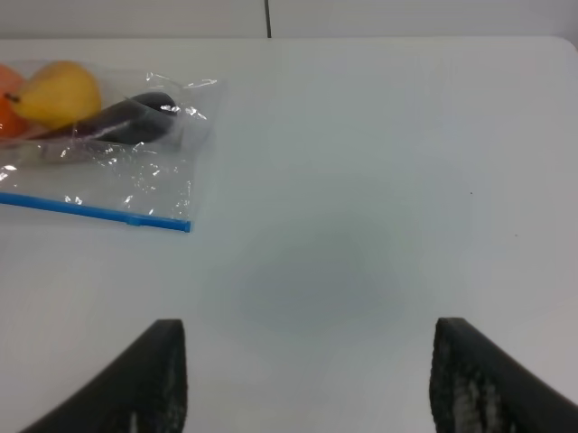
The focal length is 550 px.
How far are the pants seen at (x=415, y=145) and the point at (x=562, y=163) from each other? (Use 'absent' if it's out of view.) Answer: absent
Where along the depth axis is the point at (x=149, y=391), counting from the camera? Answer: 95 millimetres
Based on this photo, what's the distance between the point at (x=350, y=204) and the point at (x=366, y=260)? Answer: 63 millimetres
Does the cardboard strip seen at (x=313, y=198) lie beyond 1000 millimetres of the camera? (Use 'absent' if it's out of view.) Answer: absent
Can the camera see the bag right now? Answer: yes
